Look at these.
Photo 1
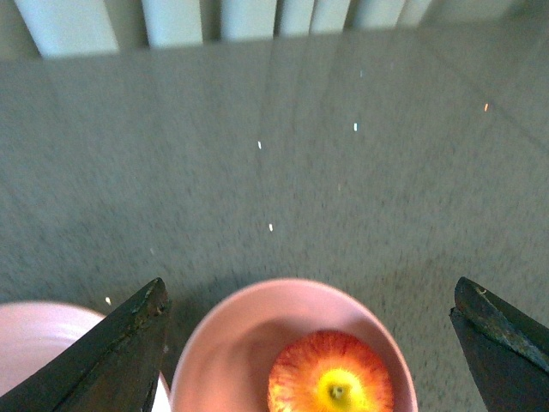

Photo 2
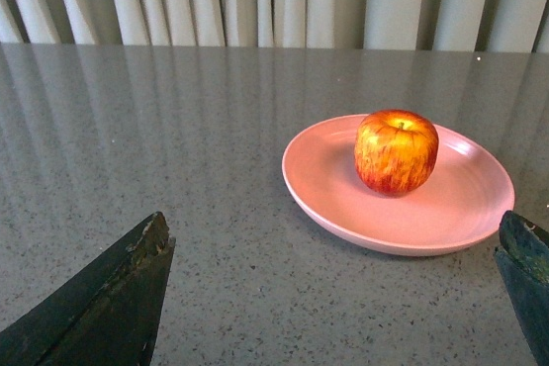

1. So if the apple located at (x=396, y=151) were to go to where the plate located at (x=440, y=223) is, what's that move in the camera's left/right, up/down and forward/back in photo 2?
right 3.8 centimetres, then down 5.8 centimetres, then forward 0.7 centimetres
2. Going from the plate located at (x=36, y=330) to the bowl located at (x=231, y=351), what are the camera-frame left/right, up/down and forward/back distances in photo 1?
right 12.2 centimetres, then down 1.5 centimetres, then forward 0.6 centimetres
